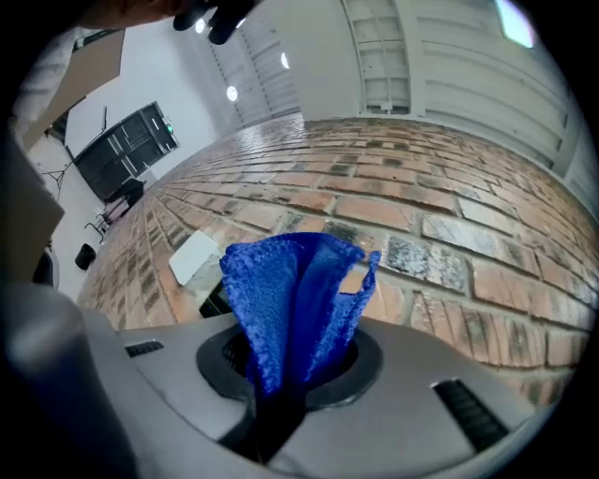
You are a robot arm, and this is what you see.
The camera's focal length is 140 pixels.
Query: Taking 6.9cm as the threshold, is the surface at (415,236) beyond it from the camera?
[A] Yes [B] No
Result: A
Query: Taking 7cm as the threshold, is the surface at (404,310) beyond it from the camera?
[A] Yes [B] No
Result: A
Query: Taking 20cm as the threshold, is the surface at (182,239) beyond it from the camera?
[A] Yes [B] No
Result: A
